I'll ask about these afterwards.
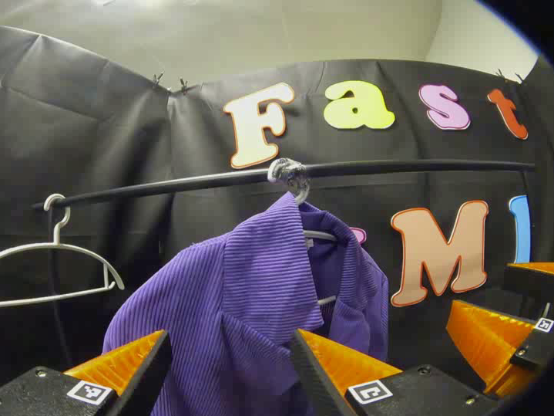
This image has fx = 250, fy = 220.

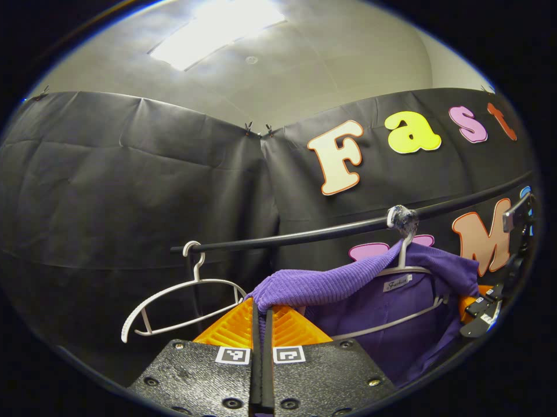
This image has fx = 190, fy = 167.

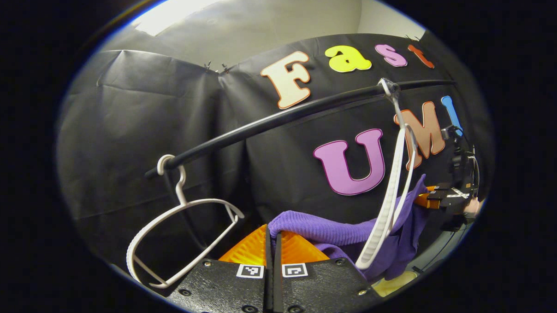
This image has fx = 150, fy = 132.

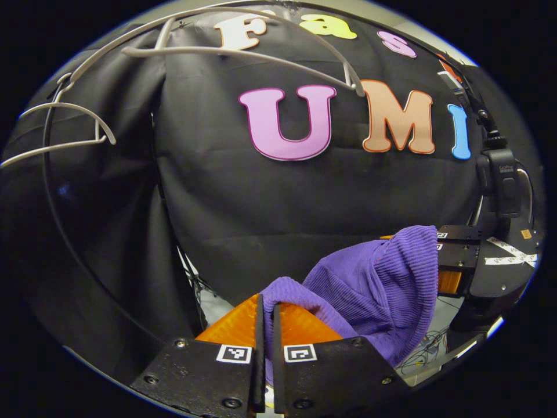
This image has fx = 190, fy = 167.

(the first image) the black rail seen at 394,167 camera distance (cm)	27.0
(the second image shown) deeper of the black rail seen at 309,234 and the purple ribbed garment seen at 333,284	black rail
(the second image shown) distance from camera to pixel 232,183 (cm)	67.6
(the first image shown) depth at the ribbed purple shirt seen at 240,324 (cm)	17.4
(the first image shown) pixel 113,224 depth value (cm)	54.8
